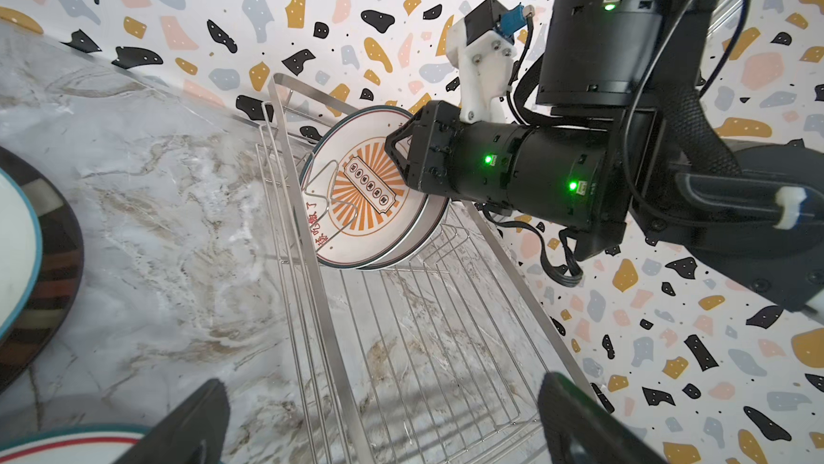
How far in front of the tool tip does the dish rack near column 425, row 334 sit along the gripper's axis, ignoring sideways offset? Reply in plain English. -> The approach-axis offset between the TCP and the dish rack near column 425, row 334 is 22.9 centimeters.
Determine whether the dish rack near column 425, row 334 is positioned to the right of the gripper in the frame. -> Yep
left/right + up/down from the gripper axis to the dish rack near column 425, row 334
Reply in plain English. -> To line the gripper up with the dish rack near column 425, row 334 in its own frame, it should move 5.3 centimeters right and 22.0 centimeters down.
